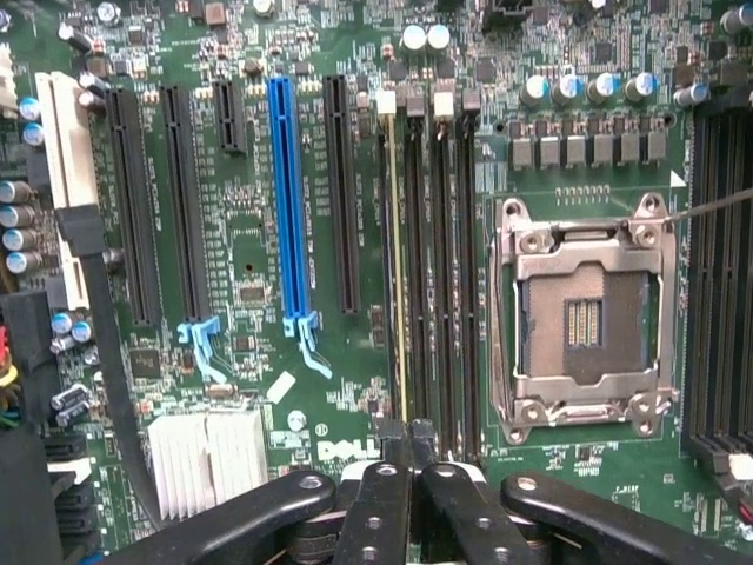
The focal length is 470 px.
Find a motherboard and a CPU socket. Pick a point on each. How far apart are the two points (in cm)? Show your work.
Motherboard: at (374, 208), depth ≈ 18.6 cm
CPU socket: at (581, 305), depth ≈ 18.9 cm
Gap in the image plane ≈ 9.3 cm
Depth gap = 18.9 - 18.6 = 0.3 cm
Distance = √(gap in the image plane² + depth gap²) = √(9.3² + 0.3²) = 9.3 cm
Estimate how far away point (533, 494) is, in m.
0.095
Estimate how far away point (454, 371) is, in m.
0.192
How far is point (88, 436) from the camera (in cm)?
19.8
